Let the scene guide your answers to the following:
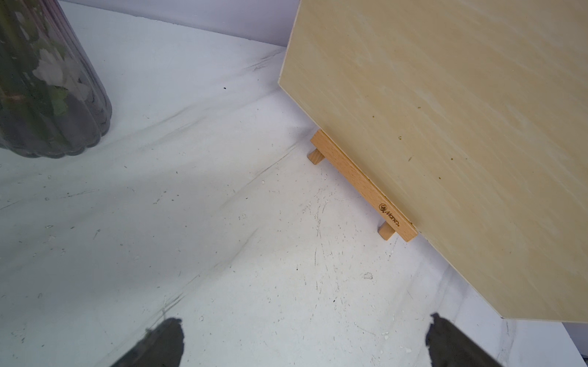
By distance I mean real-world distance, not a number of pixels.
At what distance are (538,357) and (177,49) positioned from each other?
2.482 ft

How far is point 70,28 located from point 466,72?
33.0 cm

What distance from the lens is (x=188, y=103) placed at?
1.174ft

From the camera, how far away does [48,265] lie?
22.7cm

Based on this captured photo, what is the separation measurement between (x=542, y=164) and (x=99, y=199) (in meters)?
0.407

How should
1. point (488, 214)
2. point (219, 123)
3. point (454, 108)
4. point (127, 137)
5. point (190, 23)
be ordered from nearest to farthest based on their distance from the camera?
point (454, 108) < point (488, 214) < point (127, 137) < point (219, 123) < point (190, 23)

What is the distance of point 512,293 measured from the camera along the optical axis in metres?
0.266

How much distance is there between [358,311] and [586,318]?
0.735 feet

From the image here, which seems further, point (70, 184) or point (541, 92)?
point (70, 184)

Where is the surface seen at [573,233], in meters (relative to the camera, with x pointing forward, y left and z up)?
(0.196, -0.242, -0.040)

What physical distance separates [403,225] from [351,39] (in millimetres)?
224

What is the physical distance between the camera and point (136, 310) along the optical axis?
9.14 inches

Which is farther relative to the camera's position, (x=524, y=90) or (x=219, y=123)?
(x=219, y=123)

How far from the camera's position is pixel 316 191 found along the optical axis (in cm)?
37.1

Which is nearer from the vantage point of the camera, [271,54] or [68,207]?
[68,207]

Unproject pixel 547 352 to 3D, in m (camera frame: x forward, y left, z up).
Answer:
(0.398, -0.449, -0.281)

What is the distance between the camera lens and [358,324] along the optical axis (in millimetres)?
300

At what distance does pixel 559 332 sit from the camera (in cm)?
43.4

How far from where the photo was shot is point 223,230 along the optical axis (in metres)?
0.294

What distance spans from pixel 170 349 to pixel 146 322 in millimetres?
181

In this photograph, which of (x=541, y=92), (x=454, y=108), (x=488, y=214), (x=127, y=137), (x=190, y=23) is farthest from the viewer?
(x=190, y=23)

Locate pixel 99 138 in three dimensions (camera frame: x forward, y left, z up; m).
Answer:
(0.283, 0.207, 0.045)

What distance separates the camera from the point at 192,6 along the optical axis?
43.0 cm
